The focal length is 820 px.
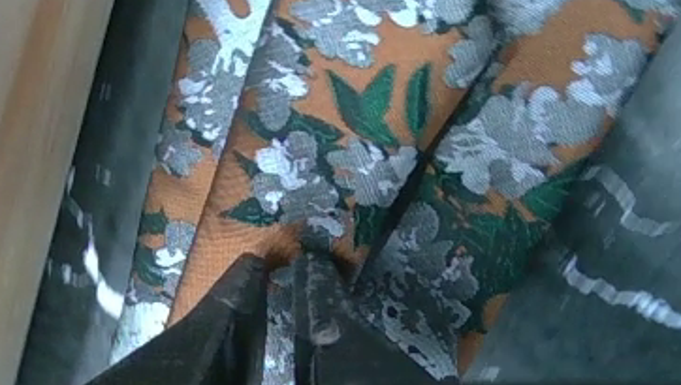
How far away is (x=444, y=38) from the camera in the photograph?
0.12 meters

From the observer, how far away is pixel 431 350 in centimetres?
15.0

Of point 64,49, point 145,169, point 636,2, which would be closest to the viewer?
point 636,2

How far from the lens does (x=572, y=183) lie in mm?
131

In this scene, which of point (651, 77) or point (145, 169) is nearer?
point (651, 77)

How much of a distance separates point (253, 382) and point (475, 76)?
0.202ft

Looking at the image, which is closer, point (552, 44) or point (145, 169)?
point (552, 44)

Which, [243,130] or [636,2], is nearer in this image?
[636,2]

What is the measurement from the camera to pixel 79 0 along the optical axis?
0.447ft

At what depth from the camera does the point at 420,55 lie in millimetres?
128

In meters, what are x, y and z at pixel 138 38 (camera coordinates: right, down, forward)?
(-0.038, -0.029, 0.151)

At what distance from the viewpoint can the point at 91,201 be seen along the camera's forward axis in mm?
168

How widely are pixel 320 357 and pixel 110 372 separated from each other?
23mm

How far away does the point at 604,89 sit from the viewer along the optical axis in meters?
0.12

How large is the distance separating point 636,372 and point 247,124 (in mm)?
80

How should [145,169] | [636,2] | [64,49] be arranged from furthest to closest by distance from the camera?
[145,169], [64,49], [636,2]

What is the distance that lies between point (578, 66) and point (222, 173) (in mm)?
65

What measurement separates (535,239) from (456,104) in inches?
1.05

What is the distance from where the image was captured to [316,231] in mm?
147

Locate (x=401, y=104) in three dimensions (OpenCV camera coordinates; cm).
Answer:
(1.0, -1.4, 13.2)

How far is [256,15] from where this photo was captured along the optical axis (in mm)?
137

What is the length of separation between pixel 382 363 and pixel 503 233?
53 millimetres

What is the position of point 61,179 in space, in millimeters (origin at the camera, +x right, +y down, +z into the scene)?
(-56, -3, 163)
